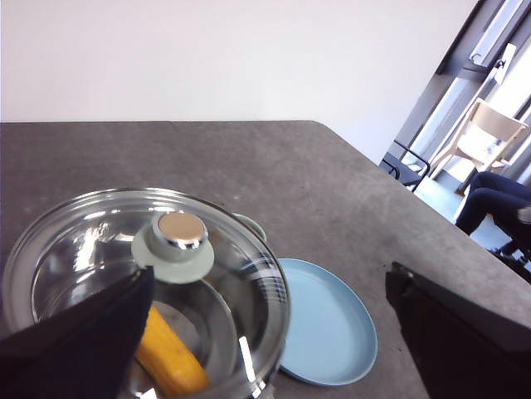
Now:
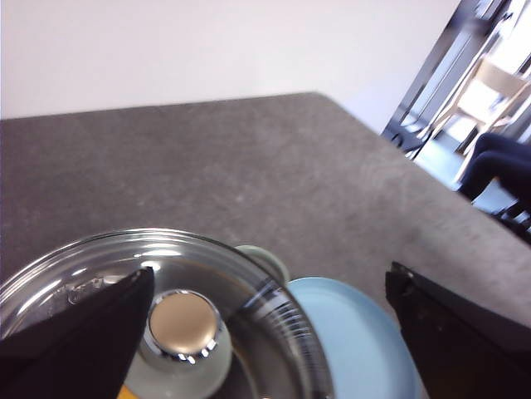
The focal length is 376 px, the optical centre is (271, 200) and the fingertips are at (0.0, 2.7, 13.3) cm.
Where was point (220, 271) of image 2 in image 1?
[210, 227]
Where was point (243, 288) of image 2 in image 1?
[227, 241]
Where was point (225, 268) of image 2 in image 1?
[214, 226]
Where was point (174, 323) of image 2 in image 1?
[175, 228]
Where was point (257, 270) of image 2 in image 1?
[241, 228]
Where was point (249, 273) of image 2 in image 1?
[235, 231]
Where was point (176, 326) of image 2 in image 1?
[176, 230]
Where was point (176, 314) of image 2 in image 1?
[177, 224]
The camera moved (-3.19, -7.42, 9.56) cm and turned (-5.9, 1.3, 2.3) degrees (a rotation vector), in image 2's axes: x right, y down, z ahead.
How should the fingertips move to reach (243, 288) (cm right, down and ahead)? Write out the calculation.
Match in image 1: (227, 241)
Lens distortion: small
Without the rotation = (227, 241) rotated by (5.9, -1.3, -2.3) degrees = (220, 204)
Parallax in y = 204 − 288 = -84 px
Pixels from centre = 204 − 200 = 4 px
Depth = (focal length × move down − pixels from centre × move ahead) ÷ parallax = (376 × (-7.42) − 4 × 9.56) ÷ (-84) = (-2789.92 − 38.24) ÷ (-84) = -2828.16 ÷ (-84) = 33.7 cm
Right of the camera = (x − centre x) × depth ÷ focal length = (243 − 271) × 33.7 ÷ 376 = -2.5 cm
Down from the camera = (y − centre y) × depth ÷ focal length = (288 − 200) × 33.7 ÷ 376 = 7.9 cm
Offset = (right, down, depth) − fingertips = (-2.5, 7.9, 33.7) − (0.0, 2.7, 13.3) = (-2.5, 5.2, 20.4) cm
Between the fingers? no
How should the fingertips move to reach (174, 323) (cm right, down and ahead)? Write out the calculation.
Match in image 1: (175, 228)
Lens distortion: small
Without the rotation = (175, 228) rotated by (5.9, -1.3, -2.3) degrees = (167, 193)
Parallax in y = 193 − 323 = -130 px
Pixels from centre = 193 − 200 = -7 px
Depth = (focal length × move down − pixels from centre × move ahead) ÷ parallax = (376 × (-7.42) − (-7) × 9.56) ÷ (-130) = (-2789.92 − (-66.92)) ÷ (-130) = -2723 ÷ (-130) = 20.9 cm
Right of the camera = (x − centre x) × depth ÷ focal length = (174 − 271) × 20.9 ÷ 376 = -5.4 cm
Down from the camera = (y − centre y) × depth ÷ focal length = (323 − 200) × 20.9 ÷ 376 = 6.8 cm
Offset = (right, down, depth) − fingertips = (-5.4, 6.8, 20.9) − (0.0, 2.7, 13.3) = (-5.4, 4.1, 7.6) cm
Between the fingers? no
